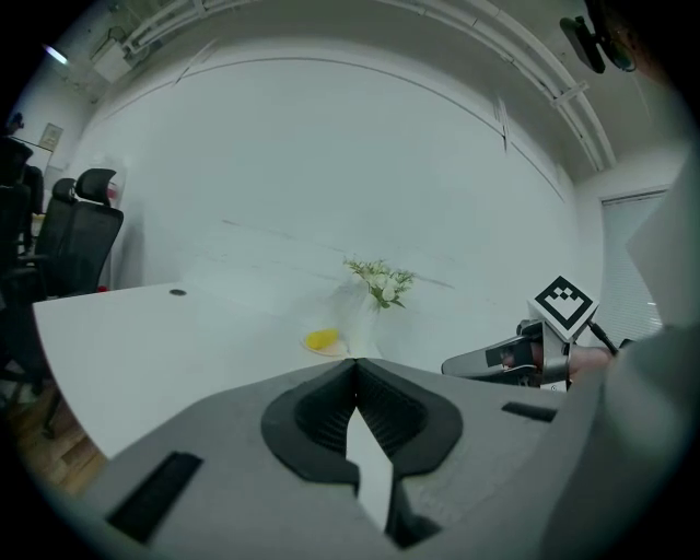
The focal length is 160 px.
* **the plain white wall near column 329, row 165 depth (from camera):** 59.3 cm.
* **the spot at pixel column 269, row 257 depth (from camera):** 60.1 cm.
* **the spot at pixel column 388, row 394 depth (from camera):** 7.3 cm.
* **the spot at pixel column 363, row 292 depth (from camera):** 64.3 cm.
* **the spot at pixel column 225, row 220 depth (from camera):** 57.0 cm.
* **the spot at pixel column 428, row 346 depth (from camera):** 68.7 cm.
